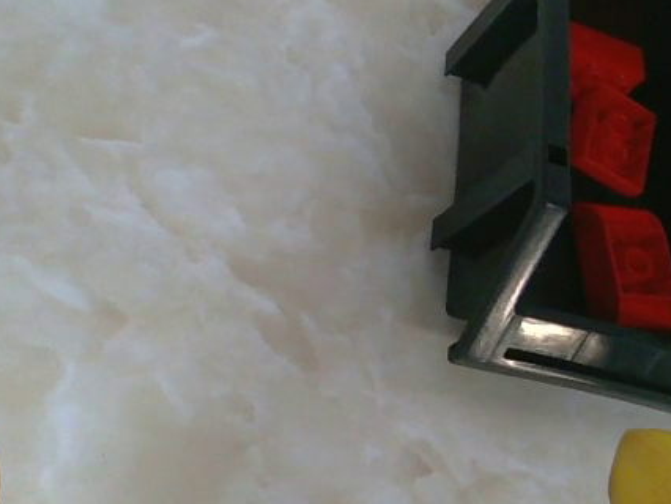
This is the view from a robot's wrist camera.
deeper of the point at (591, 163) and the point at (117, 378):
point at (591, 163)
deeper of the point at (210, 259) and the red legos seen at (633, 260):
red legos seen at (633, 260)
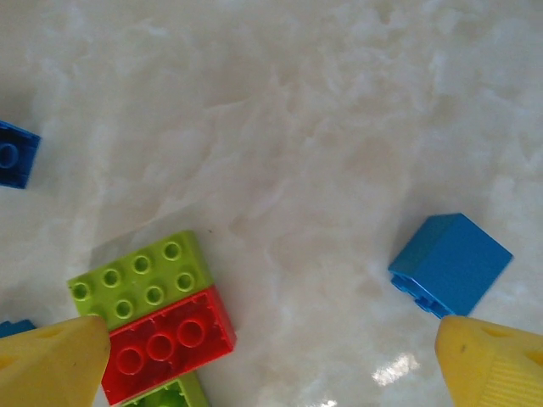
deeper of the point at (280, 34) and the red brick seen at (170, 343):
point at (280, 34)
deeper of the blue brick seen at (450, 263) and the point at (135, 179):
point at (135, 179)
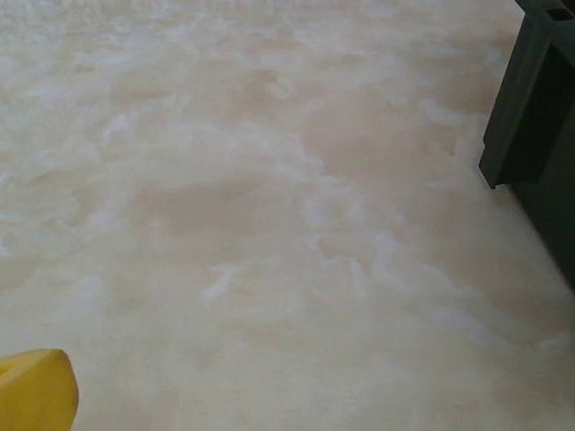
deeper of the point at (443, 93) and the point at (63, 218):
point at (443, 93)
deeper of the point at (175, 139) and the point at (440, 414):
point at (175, 139)
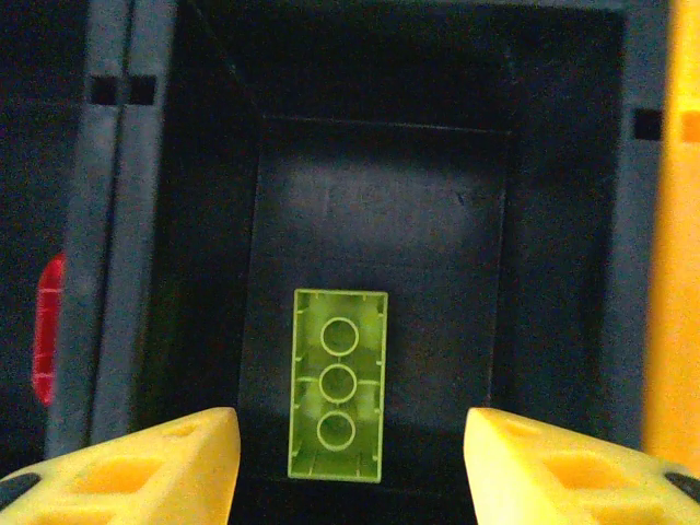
deeper of the point at (172, 383) and the lime lego seen at (340, 383):
lime lego seen at (340, 383)
deeper of the point at (113, 276) and the point at (446, 81):
point at (446, 81)
